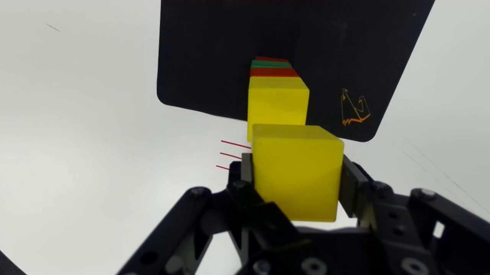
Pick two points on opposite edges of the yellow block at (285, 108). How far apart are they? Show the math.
Actual size ≈ 4.7 cm
Opposite edges: (248, 108), (307, 109)
Size in the image = √((307 − 248)² + (109 − 108)²) = 59 px
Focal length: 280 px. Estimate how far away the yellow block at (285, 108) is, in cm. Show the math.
Distance from the camera = focal length × actual size ÷ size in the image = 280 × 4.7 ÷ 59 = 22.3 cm
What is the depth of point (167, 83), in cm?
44.0
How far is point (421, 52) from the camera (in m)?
0.405
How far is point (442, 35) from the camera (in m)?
0.394
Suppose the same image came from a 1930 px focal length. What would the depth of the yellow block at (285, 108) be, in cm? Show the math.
Distance from the camera = focal length × actual size ÷ size in the image = 1930 × 4.7 ÷ 59 = 153.7 cm
